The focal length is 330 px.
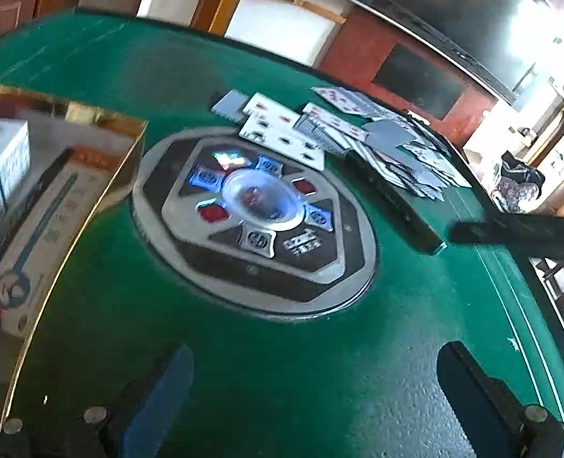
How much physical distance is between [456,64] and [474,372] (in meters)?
1.761

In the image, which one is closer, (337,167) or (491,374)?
(491,374)

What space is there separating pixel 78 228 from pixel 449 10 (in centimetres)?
167.1

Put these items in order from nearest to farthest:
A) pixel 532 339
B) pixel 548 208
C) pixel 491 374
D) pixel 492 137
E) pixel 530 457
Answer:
pixel 530 457 < pixel 491 374 < pixel 532 339 < pixel 492 137 < pixel 548 208

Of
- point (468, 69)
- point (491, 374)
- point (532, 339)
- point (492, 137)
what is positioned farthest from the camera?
point (492, 137)

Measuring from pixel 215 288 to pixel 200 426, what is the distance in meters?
0.075

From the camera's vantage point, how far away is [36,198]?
141 mm

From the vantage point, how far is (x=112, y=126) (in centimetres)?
18.1

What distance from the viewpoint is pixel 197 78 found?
0.358m

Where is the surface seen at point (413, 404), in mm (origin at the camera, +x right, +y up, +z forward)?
(77, -105, 166)

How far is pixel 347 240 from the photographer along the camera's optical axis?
251 mm

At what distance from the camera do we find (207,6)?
1.151m

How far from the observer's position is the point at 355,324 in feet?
0.640

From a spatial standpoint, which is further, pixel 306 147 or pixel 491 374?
pixel 306 147

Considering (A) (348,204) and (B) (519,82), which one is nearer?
(A) (348,204)

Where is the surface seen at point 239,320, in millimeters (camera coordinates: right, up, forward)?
(-23, -48, 167)

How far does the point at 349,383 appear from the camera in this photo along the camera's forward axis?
16.3 cm

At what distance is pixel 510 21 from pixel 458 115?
0.697 metres

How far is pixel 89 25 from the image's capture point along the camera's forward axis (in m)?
0.385

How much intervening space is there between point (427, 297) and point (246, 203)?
16.0cm

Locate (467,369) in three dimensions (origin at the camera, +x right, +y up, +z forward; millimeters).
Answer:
(54, -41, 80)

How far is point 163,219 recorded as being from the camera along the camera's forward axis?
0.193 meters

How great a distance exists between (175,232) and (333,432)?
5.58 inches
